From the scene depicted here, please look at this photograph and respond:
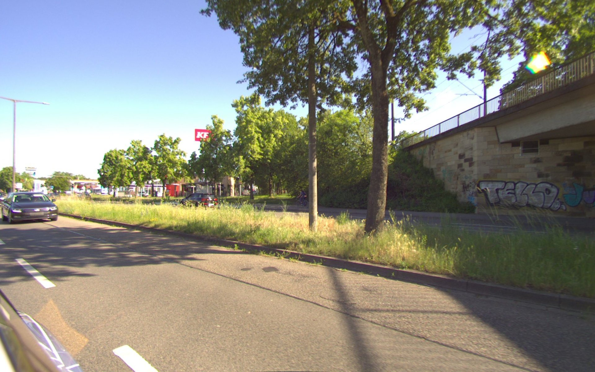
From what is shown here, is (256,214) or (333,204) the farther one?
(333,204)

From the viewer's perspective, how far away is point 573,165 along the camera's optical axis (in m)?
17.2

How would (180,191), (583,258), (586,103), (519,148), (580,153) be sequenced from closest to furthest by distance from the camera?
(583,258) → (586,103) → (580,153) → (519,148) → (180,191)

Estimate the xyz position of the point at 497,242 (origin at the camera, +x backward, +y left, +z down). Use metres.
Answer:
(-6.46, -4.27, 1.17)

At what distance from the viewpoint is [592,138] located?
1674 centimetres

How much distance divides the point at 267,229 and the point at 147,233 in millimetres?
4786

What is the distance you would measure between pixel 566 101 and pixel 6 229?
83.8 ft

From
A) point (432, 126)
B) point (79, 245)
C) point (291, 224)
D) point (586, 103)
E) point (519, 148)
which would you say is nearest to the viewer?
point (79, 245)

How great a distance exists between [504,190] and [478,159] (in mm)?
2497

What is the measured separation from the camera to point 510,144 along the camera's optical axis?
19158mm

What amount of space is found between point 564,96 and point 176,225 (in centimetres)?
1775

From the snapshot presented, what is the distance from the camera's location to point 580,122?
14.3 meters

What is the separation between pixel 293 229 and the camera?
8.50 meters

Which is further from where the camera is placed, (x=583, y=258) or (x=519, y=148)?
(x=519, y=148)

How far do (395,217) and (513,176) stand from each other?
7485 millimetres

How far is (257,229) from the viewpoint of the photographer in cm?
909

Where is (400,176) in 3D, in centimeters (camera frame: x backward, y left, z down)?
(-2657, -929, -71)

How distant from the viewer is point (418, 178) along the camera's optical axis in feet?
86.0

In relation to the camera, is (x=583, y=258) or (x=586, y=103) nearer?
(x=583, y=258)

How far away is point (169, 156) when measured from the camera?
171ft

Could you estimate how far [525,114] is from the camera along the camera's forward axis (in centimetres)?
1720

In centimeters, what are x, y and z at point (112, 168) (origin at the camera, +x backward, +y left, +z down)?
(-6990, 4092, -368)

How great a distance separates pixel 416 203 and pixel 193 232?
63.2 feet
